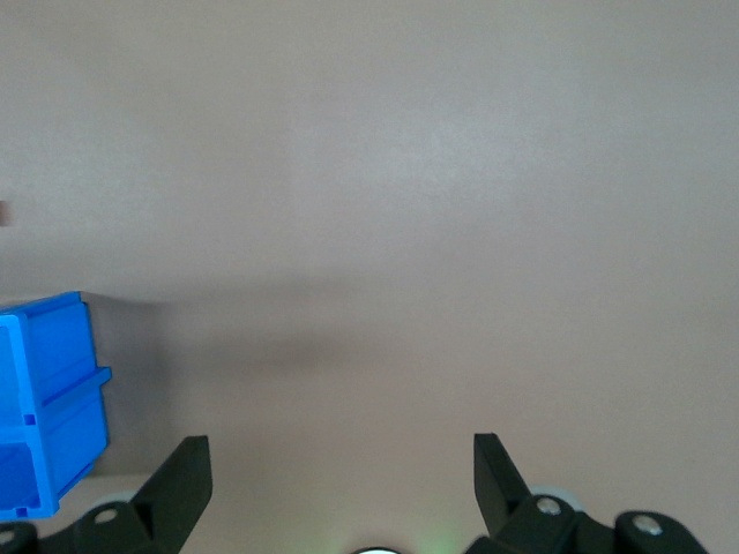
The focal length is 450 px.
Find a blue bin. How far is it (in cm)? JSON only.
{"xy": [52, 414], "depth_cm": 53.8}
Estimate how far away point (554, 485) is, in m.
0.686
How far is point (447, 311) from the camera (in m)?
0.642
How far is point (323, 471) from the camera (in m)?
0.682
